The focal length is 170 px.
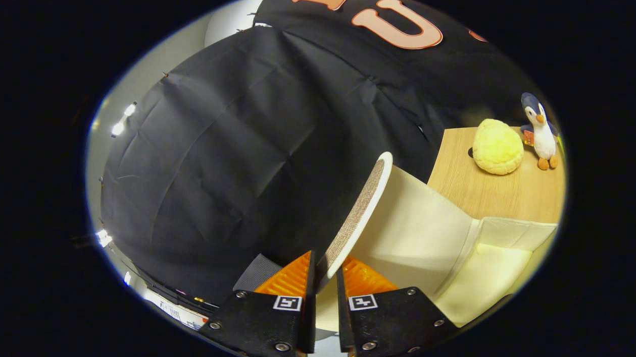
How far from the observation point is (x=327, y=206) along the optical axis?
31.66 inches

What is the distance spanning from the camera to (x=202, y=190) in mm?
600

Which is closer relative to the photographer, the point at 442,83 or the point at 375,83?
the point at 442,83

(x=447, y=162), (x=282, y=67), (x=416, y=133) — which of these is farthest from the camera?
(x=416, y=133)

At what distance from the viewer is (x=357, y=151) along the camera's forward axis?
812 mm

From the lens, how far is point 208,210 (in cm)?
61.6

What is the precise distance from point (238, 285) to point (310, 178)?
81.2 cm

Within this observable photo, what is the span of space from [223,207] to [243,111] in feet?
1.628

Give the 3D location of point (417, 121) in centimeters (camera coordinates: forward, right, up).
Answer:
(70.8, 51.2, 35.2)

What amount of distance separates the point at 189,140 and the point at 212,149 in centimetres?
13.8

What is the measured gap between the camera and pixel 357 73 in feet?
2.107

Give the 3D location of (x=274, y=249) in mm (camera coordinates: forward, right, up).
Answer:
(740, -224, -404)

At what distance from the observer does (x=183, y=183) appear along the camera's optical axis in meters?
0.562

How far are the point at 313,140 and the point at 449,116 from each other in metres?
0.726

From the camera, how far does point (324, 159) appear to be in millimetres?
767

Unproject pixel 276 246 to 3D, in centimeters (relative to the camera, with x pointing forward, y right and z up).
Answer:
(74.2, -21.2, -38.4)

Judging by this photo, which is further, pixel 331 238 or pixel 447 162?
pixel 331 238

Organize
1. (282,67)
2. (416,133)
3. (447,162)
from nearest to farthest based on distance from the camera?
(447,162) → (282,67) → (416,133)

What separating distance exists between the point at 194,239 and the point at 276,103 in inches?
33.16

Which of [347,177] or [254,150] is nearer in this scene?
[254,150]

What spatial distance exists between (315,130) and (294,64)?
1.413ft

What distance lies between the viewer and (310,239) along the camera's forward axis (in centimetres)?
79.8

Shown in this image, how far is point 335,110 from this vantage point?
75.1 centimetres
